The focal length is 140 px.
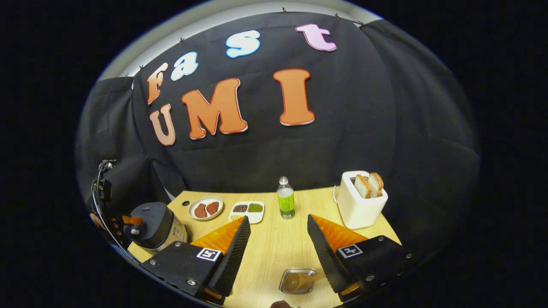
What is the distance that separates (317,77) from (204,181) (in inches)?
36.24

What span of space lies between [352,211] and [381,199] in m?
0.102

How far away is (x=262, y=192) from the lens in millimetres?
766

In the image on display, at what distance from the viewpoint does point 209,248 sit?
2.90 inches

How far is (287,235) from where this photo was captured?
0.416 metres

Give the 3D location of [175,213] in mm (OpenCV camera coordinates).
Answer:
(-569, 367, 567)

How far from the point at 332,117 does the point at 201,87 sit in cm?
66.8

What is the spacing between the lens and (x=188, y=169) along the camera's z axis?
0.763 m

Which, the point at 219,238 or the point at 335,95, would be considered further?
the point at 335,95

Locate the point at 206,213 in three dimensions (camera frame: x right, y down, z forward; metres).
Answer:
(-0.337, 0.312, 0.558)

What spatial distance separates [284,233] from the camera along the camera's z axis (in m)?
0.425

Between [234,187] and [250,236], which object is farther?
[234,187]

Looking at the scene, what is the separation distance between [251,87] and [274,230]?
0.680 m

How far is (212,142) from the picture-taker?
0.665 m

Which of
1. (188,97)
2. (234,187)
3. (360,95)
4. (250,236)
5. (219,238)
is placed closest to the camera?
(219,238)

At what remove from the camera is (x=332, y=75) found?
1.577 feet

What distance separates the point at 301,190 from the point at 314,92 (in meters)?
0.573

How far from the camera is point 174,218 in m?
0.368

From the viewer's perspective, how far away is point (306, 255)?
0.311 m

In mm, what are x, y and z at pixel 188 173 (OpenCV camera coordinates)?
(-575, 120, 777)

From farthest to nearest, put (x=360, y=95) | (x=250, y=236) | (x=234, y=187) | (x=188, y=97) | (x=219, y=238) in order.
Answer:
(x=234, y=187) → (x=188, y=97) → (x=360, y=95) → (x=250, y=236) → (x=219, y=238)

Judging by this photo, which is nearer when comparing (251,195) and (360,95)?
(360,95)

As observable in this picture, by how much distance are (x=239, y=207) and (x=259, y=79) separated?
0.676m
